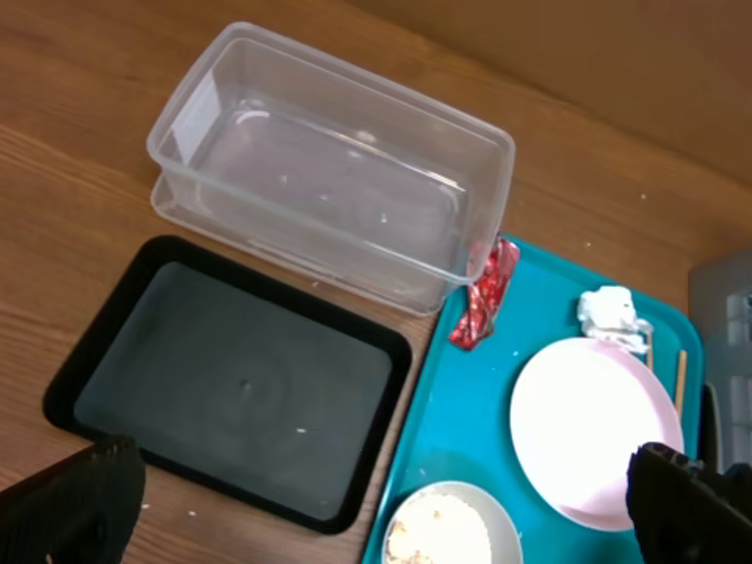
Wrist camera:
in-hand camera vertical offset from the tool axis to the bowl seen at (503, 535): 32 centimeters down
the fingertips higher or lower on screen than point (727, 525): higher
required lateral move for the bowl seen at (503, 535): right
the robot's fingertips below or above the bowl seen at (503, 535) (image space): above
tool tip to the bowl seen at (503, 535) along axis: 23 centimeters
